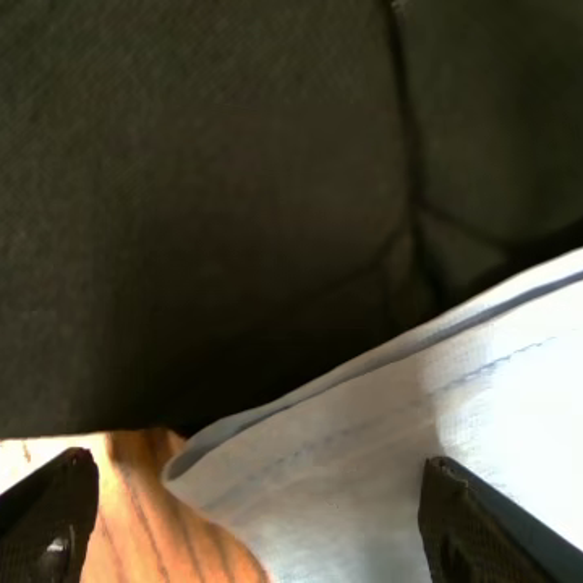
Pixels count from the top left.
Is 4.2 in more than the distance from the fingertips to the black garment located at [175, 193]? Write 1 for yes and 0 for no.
1

